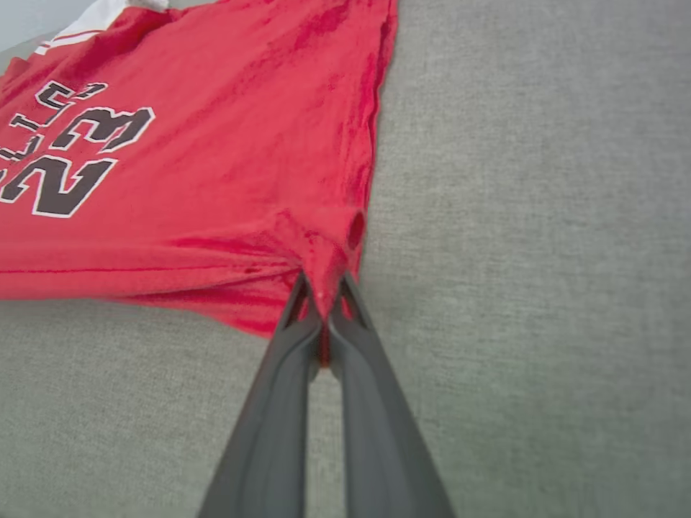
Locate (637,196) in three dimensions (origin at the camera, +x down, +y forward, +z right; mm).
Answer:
(-24, 142, 114)

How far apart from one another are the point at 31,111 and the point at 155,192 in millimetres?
203

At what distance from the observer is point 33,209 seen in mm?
200

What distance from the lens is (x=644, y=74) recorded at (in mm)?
165

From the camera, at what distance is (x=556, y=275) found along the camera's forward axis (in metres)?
0.137

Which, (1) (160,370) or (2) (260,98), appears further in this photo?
(2) (260,98)

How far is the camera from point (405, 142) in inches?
6.88

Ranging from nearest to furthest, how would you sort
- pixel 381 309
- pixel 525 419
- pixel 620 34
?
pixel 525 419 → pixel 381 309 → pixel 620 34

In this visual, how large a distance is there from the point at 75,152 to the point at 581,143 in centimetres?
29.4

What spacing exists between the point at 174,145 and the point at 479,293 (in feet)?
0.602

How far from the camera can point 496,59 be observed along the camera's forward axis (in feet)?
0.612

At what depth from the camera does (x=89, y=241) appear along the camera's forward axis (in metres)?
0.174

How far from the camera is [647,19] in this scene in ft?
0.590

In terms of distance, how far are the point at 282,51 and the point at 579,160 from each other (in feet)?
0.582

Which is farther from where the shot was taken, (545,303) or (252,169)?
(252,169)

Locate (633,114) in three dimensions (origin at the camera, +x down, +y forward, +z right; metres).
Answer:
(-0.063, 0.157, 0.125)

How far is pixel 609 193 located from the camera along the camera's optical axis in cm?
14.5

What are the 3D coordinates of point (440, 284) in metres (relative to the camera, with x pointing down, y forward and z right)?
(0.010, 0.144, 0.038)

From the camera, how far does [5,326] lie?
7.55 inches

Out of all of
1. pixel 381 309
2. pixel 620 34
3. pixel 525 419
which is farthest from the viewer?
pixel 620 34

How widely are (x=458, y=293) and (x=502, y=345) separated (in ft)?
0.079

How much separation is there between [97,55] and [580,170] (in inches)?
14.41

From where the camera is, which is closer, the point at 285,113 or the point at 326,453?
the point at 326,453
